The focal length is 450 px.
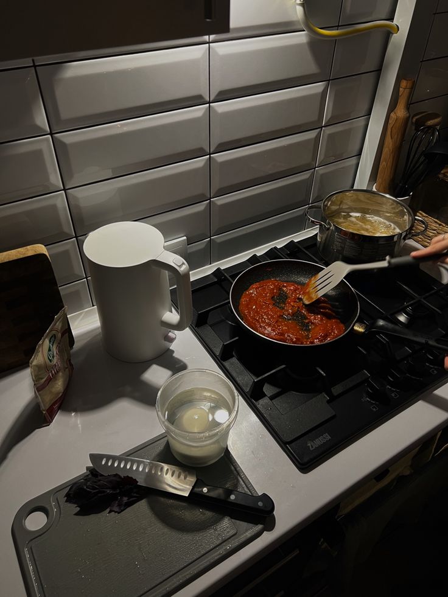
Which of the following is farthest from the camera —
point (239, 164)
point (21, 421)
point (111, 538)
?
point (239, 164)

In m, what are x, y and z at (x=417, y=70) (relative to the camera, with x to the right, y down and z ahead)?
(0.46, -0.54, 1.07)

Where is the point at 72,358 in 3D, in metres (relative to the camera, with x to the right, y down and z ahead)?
(-0.30, 0.12, 0.88)

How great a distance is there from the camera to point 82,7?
415mm

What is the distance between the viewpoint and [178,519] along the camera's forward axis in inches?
26.0

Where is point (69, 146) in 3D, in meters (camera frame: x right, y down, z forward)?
(-0.26, -0.26, 0.77)

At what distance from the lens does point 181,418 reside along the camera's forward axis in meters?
0.75

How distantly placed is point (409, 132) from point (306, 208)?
33 centimetres

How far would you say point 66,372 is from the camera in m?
0.81

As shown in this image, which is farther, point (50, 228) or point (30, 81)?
point (50, 228)

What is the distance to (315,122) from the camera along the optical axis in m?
1.05

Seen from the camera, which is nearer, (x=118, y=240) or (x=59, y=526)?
(x=59, y=526)

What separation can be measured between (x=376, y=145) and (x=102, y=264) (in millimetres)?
787

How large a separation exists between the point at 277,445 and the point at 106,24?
0.64 metres

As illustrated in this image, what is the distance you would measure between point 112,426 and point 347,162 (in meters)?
0.88

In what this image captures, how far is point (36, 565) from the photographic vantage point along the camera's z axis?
0.61 metres

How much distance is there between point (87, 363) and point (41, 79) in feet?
1.63

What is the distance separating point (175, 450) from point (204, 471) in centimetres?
6

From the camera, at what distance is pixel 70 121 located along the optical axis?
75 centimetres

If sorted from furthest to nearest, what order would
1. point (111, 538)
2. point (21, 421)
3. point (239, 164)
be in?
1. point (239, 164)
2. point (21, 421)
3. point (111, 538)

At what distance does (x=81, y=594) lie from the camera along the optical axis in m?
0.58

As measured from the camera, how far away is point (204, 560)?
0.61 meters

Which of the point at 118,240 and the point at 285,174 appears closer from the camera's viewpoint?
the point at 118,240
